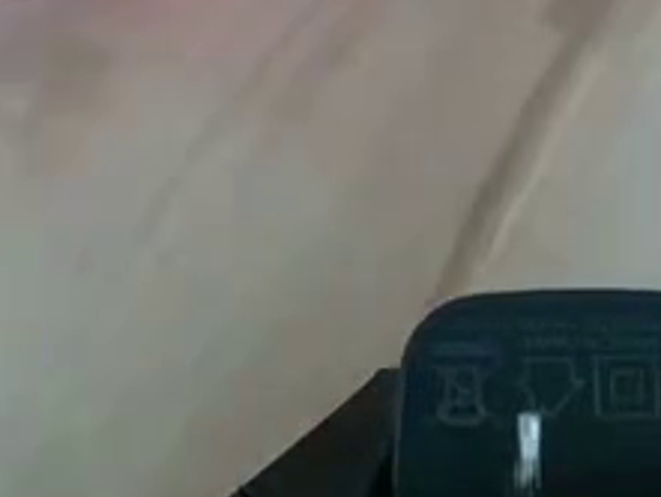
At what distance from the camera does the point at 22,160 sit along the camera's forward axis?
0.685ft

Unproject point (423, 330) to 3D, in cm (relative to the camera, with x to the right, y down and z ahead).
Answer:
(0.8, 0.7, 8.5)

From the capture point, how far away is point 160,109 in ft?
0.669

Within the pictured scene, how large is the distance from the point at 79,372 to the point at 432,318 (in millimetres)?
129

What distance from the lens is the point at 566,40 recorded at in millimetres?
188

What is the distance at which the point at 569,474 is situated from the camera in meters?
0.075

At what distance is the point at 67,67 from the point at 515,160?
95mm

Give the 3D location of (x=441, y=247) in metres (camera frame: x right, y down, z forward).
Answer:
(0.022, 0.000, 0.187)

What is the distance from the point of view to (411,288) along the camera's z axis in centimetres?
18.8

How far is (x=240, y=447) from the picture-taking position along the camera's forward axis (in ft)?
0.624

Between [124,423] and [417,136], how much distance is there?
8.0cm

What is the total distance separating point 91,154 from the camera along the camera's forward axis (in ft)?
0.675

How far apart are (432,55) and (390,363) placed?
0.062m

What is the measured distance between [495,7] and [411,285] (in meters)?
0.058

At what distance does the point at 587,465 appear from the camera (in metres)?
0.075

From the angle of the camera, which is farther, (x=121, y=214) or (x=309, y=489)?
(x=121, y=214)

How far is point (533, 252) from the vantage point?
0.183 m

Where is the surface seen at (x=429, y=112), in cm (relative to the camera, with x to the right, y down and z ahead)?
(2.0, -2.7, 19.2)

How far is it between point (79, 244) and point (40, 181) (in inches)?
0.62
